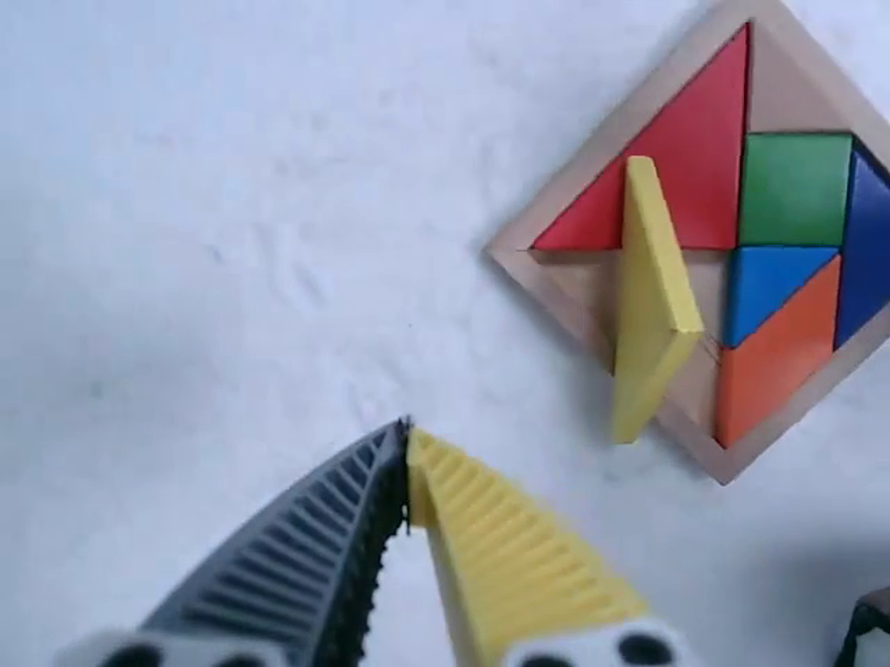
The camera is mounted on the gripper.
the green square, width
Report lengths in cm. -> around 3.4 centimeters
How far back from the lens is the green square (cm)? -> around 20.3 centimeters
